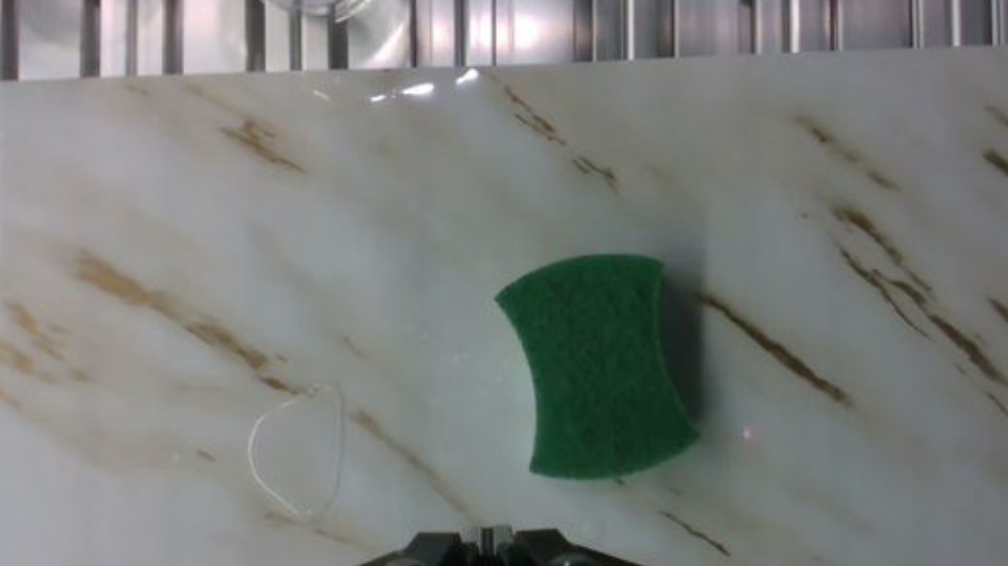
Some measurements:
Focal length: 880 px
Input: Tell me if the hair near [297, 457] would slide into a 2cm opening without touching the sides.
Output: no
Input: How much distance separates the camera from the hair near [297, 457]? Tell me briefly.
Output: In camera coordinates, the hair near [297, 457] has a depth of 42.3cm.
